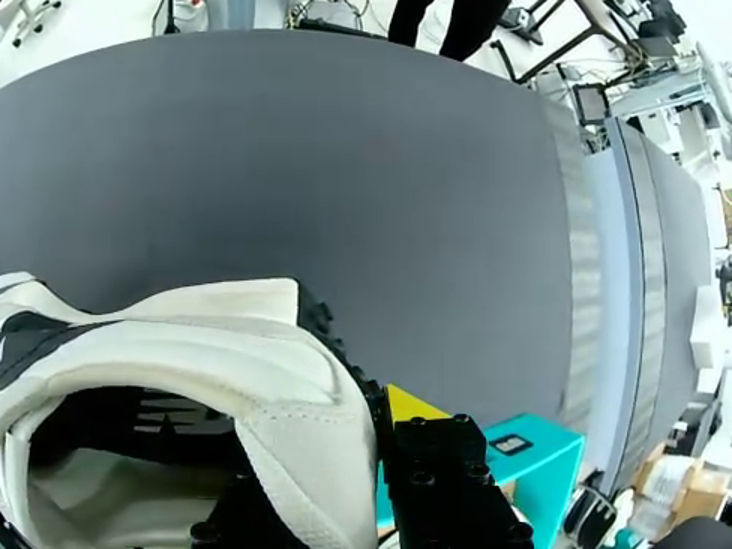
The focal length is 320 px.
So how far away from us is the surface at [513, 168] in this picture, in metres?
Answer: Roughly 0.501 metres
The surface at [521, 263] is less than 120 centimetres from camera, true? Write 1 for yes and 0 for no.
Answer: 1
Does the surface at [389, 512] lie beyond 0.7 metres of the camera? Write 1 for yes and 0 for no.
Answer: 0
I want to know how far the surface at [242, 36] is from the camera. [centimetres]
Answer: Roughly 36.6 centimetres
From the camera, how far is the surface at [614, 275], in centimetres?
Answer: Roughly 77.5 centimetres
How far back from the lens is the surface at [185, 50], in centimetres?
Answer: Roughly 33.9 centimetres
